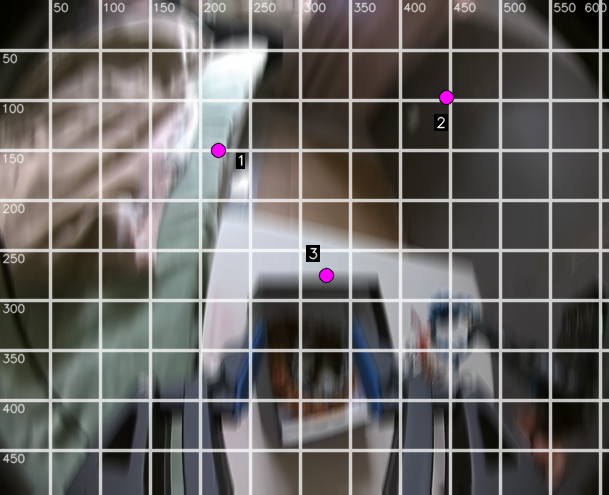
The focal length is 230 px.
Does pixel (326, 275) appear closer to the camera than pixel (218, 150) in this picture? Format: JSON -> {"answer": true}
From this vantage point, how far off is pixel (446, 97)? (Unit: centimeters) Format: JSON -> {"answer_cm": 74.9}
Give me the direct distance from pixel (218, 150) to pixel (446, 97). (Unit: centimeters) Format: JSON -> {"answer_cm": 110.6}
